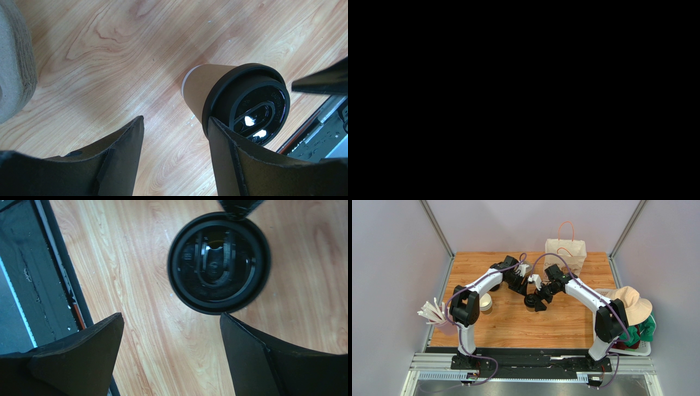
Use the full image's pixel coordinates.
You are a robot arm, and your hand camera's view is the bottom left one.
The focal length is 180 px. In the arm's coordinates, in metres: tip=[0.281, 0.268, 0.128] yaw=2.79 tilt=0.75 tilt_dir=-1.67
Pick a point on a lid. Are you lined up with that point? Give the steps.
Lid: pixel (218, 261)
Where the gripper would land if lowered vertically: (190, 296)
Offset right in the image ≈ 0.038 m
Offset up in the image ≈ 0.047 m
Image right, in the arm's axes = (cos(yaw), sin(yaw)) = (cos(2.79), sin(2.79)) = (-0.939, 0.344)
Image up, in the arm's axes = (-sin(yaw), cos(yaw)) = (-0.344, -0.939)
Move = offset right × image right + offset up × image up = 0.038 × (-0.939, 0.344) + 0.047 × (-0.344, -0.939) = (-0.052, -0.031) m
Goal = tip + move = (0.281, 0.268) + (-0.052, -0.031) = (0.229, 0.237) m
Distance to move = √((-0.052)² + (-0.031)²) = 0.061 m
Lined up (within 0.02 m)? 0.061 ≥ 0.02, so no
